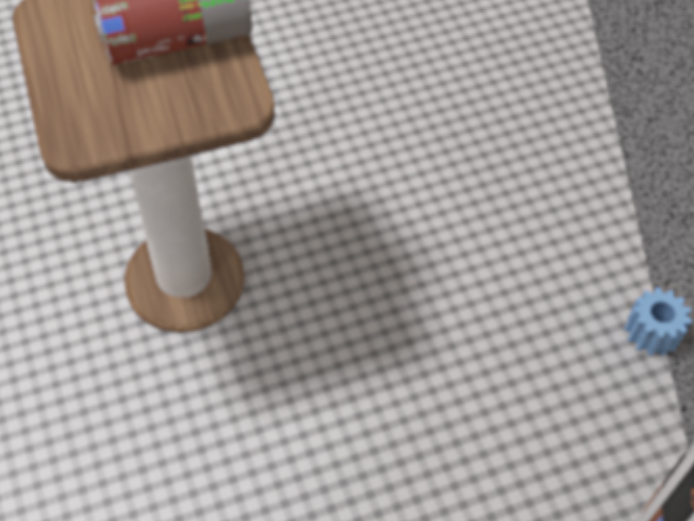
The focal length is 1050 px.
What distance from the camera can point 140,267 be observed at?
488 mm

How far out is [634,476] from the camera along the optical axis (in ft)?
1.469

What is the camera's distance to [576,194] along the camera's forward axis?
20.70 inches

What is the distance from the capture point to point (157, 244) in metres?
0.446

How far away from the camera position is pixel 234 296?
0.482m

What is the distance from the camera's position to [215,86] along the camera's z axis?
1.173ft

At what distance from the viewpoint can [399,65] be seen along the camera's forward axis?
57.0 centimetres

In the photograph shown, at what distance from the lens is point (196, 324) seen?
474mm
